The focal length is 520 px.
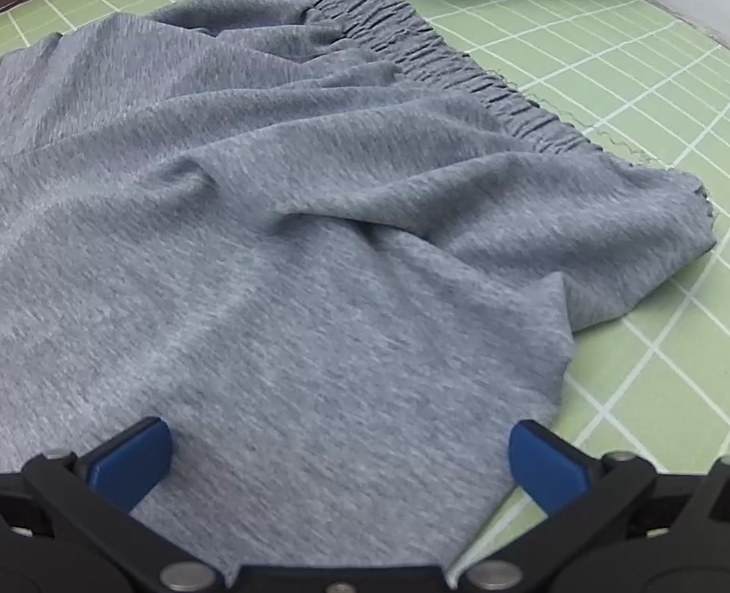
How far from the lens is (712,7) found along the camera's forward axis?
1.194 ft

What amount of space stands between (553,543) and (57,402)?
15.4 cm

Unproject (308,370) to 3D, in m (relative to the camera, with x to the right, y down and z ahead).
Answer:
(-0.018, 0.023, 0.164)

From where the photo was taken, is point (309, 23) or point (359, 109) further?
point (309, 23)

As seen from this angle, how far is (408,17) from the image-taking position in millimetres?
265

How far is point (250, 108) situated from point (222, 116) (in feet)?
0.043

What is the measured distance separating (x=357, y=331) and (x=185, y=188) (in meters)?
0.091

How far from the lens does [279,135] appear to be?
0.193 meters

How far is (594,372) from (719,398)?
5.6cm

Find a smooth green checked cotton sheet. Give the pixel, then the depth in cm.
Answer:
[719,147], 25.8 cm

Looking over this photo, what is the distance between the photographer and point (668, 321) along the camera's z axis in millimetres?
182

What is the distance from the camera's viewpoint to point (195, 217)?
0.632 feet

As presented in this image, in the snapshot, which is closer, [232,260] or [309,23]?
[232,260]

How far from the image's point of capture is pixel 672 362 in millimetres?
171

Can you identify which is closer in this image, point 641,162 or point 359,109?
point 359,109

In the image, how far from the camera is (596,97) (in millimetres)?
273

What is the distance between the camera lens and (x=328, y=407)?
0.518ft

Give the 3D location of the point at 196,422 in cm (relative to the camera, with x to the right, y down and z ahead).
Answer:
(-5.1, 3.8, 15.1)
